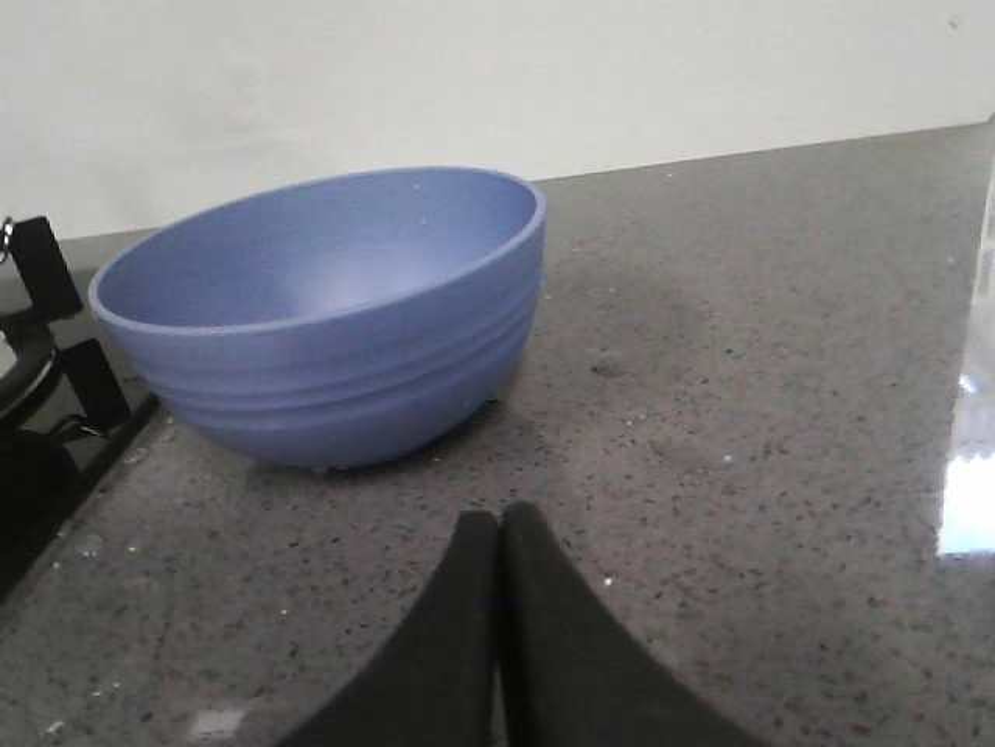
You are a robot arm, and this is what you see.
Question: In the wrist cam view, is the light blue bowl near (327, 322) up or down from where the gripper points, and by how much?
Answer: Estimate: 12 millimetres up.

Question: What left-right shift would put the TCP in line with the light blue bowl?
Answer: Should be 43 millimetres to the left.

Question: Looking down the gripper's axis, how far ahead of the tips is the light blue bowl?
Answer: 83 millimetres from the fingertips.

